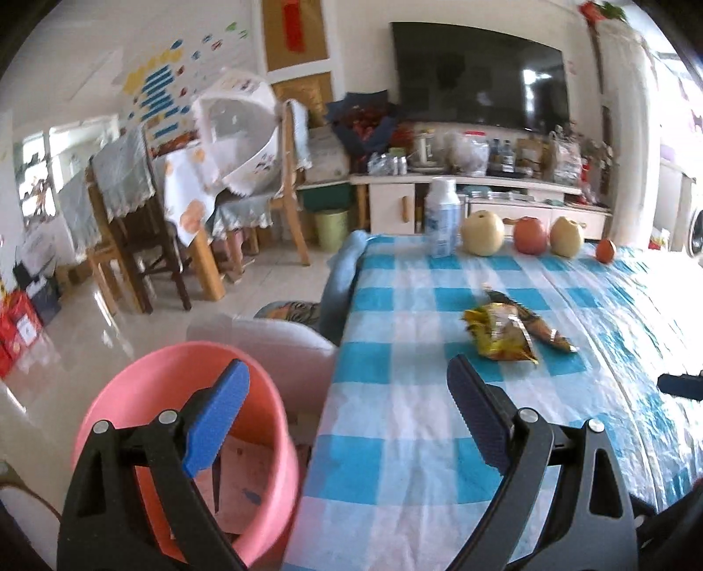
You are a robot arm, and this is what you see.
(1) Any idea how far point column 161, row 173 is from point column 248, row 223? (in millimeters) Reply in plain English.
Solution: In the real scene, point column 161, row 173 and point column 248, row 223 are separated by 550 millimeters, point to point.
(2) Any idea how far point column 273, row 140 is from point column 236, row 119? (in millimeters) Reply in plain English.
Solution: In the real scene, point column 273, row 140 and point column 236, row 119 are separated by 258 millimeters, point to point.
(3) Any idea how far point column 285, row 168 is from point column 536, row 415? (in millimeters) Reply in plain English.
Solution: In the real scene, point column 285, row 168 and point column 536, row 415 are separated by 1354 millimeters, point to point.
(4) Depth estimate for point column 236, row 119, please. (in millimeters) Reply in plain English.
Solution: The camera is separated from point column 236, row 119 by 1075 millimeters.
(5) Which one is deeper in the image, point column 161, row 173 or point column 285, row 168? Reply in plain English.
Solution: Between point column 285, row 168 and point column 161, row 173, the more distant from the lens is point column 285, row 168.
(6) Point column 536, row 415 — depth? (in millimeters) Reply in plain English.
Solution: Point column 536, row 415 has a depth from the camera of 62 millimeters.
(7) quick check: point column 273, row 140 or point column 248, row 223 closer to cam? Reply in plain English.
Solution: When point column 273, row 140 and point column 248, row 223 are compared by distance to the camera, the closer is point column 273, row 140.
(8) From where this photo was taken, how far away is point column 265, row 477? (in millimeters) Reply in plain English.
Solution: Along the camera's viewing axis, point column 265, row 477 is 229 millimeters out.
